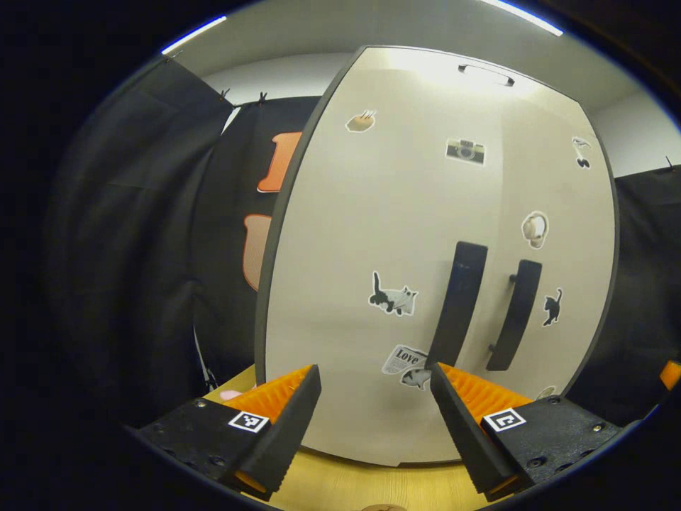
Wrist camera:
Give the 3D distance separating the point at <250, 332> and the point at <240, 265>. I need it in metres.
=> 0.301
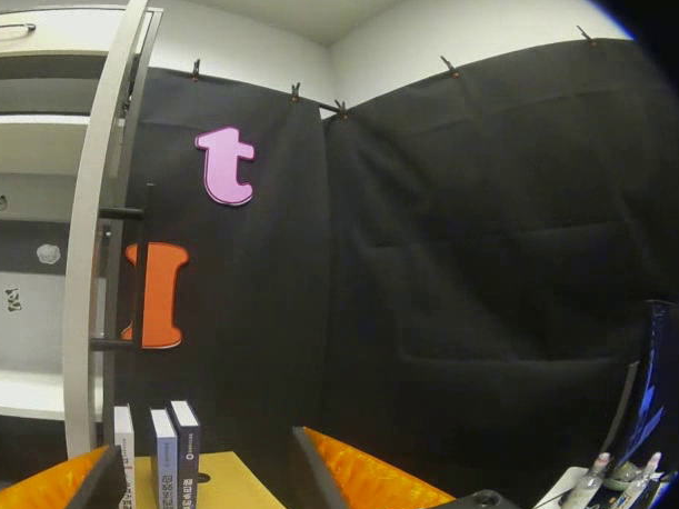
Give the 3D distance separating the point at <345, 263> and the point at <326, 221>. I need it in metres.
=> 0.177
